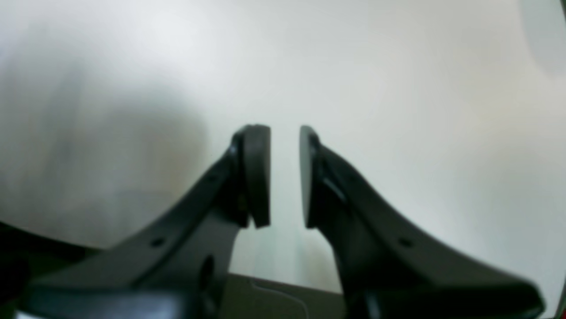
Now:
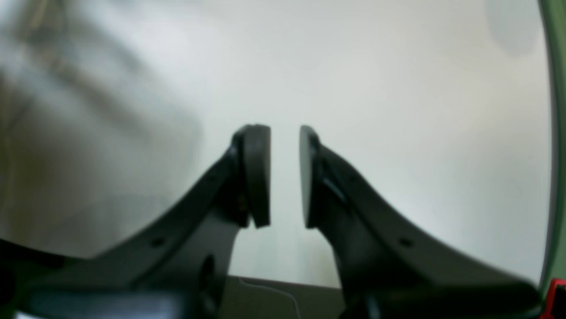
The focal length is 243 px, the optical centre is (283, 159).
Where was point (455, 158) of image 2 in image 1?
[492, 174]
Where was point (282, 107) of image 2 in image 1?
[320, 117]
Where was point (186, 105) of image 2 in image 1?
[228, 113]
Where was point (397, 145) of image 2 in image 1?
[433, 159]
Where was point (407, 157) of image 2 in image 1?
[444, 171]
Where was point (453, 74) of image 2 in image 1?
[491, 88]
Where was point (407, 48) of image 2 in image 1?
[445, 62]
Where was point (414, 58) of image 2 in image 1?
[452, 71]
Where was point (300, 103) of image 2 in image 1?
[338, 114]
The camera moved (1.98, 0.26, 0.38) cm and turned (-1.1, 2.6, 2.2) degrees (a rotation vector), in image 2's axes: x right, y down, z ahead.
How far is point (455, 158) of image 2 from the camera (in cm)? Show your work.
Match in image 1: (492, 174)
Lens distortion: small
Without the rotation = (492, 174) rotated by (1.1, -2.6, -2.2) degrees = (474, 161)
Shift in x = 474 - 455 = 19 px
Pixels from centre = 474 - 283 = 191 px
Depth = (focal length * move right - pixels from centre * move ahead) / shift = (243 * 1.98 - 191 * 0.38) / 19 = (481.14 - 72.58) / 19 = 408.56 / 19 = 21.5 cm
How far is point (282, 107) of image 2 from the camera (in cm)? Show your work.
Match in image 1: (320, 117)
Lens distortion: small
Without the rotation = (320, 117) rotated by (1.1, -2.6, -2.2) degrees = (307, 111)
Shift in x = 307 - 282 = 25 px
Pixels from centre = 307 - 283 = 24 px
Depth = (focal length * move right - pixels from centre * move ahead) / shift = (243 * 1.98 - 24 * 0.38) / 25 = (481.14 - 9.12) / 25 = 472.02 / 25 = 18.9 cm
